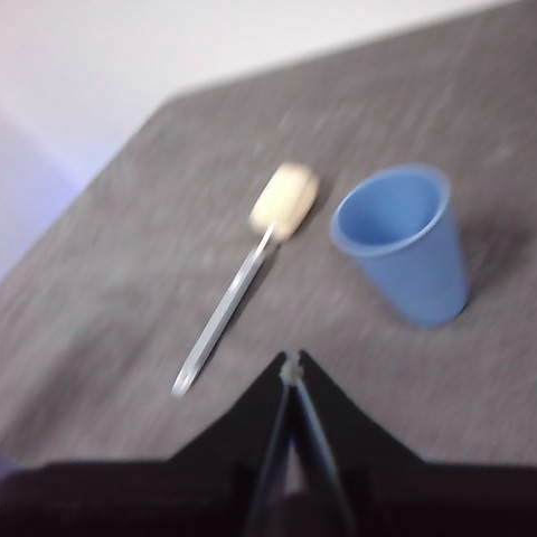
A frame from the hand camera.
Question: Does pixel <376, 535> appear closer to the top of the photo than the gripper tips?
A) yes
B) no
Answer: B

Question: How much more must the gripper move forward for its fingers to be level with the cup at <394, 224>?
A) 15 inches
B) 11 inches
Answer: B

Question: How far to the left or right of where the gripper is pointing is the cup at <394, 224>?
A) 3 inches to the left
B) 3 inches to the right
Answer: B

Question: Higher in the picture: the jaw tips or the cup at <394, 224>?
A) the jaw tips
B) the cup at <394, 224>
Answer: B

